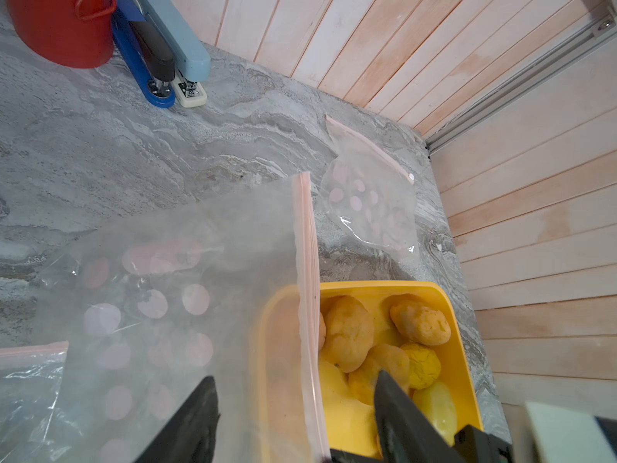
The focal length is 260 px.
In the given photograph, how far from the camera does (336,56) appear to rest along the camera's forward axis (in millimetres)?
482

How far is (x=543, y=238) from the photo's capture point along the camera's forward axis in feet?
1.88

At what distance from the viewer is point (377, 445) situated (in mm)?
331

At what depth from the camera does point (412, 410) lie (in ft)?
0.24

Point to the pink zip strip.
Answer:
(307, 261)

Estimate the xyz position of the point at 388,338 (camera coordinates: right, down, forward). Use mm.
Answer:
(129, 163, 425)

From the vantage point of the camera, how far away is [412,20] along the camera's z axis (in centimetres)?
45.3

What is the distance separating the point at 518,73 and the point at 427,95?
0.613 ft

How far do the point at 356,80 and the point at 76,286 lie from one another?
54.9cm

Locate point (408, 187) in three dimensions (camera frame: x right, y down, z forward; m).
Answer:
(0.208, -0.086, 0.558)

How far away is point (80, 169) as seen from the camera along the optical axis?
0.26m

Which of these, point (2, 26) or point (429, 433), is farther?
point (2, 26)

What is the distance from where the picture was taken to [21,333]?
203 mm

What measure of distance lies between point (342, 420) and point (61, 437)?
0.957 feet

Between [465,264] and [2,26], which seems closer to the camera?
[2,26]

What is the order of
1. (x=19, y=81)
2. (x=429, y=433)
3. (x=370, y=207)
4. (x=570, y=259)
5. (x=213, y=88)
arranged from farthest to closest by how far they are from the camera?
(x=570, y=259) > (x=370, y=207) > (x=213, y=88) > (x=19, y=81) > (x=429, y=433)

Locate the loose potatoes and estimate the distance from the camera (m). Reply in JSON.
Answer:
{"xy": [348, 332], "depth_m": 0.312}

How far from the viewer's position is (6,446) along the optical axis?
6.88 inches

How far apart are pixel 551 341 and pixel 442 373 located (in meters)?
0.32
